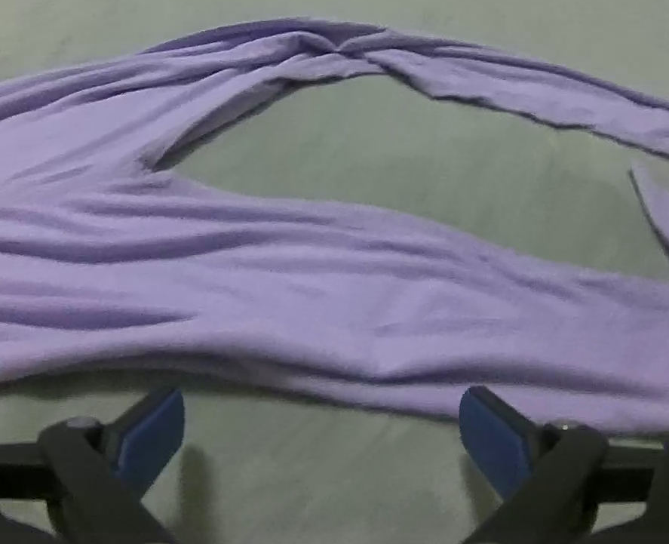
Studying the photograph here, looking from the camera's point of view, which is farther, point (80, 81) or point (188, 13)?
point (188, 13)

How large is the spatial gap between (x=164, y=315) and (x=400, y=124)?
0.565ft

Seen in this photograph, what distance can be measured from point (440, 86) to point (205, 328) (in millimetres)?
223

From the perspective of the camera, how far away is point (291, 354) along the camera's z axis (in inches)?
7.27

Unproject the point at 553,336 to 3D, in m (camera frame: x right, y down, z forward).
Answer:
(0.082, 0.024, 0.200)

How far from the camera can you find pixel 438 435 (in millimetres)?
175

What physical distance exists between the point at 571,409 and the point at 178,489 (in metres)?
0.131

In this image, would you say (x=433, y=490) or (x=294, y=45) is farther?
(x=294, y=45)

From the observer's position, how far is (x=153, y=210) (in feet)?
0.779

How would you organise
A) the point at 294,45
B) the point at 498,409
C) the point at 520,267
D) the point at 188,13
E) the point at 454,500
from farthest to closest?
the point at 188,13, the point at 294,45, the point at 520,267, the point at 454,500, the point at 498,409

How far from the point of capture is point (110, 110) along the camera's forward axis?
0.295m

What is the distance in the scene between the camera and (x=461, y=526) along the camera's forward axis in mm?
154

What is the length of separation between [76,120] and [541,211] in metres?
0.253

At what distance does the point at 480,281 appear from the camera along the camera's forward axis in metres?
0.221

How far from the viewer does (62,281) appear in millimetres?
203

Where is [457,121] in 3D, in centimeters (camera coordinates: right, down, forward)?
(7.0, -8.4, 30.8)

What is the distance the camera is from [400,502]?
0.521 feet

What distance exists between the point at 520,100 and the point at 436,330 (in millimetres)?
196

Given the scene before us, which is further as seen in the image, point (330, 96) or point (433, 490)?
point (330, 96)

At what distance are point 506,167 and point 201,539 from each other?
0.226m

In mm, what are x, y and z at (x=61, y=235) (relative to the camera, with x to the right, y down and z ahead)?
(-116, -15, 222)

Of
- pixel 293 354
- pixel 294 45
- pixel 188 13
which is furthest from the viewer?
pixel 188 13

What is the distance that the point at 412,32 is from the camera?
35.6 cm
